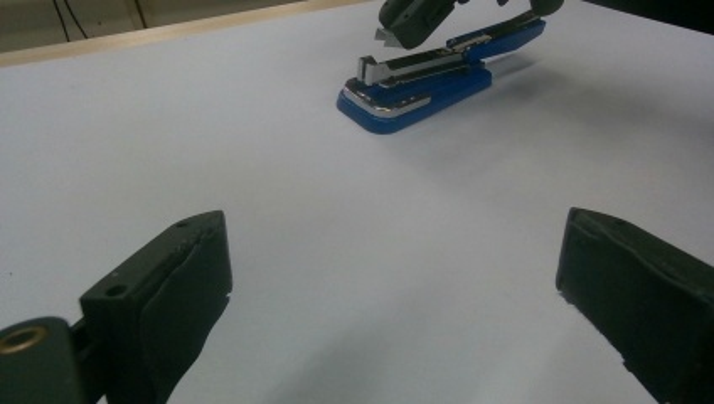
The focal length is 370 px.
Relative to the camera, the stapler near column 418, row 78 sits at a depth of 26.4 cm.
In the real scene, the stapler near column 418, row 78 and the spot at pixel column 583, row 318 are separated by 18.4 cm, point to point.
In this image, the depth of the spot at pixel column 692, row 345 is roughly 6.0 cm.
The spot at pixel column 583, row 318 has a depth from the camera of 16.1 cm.
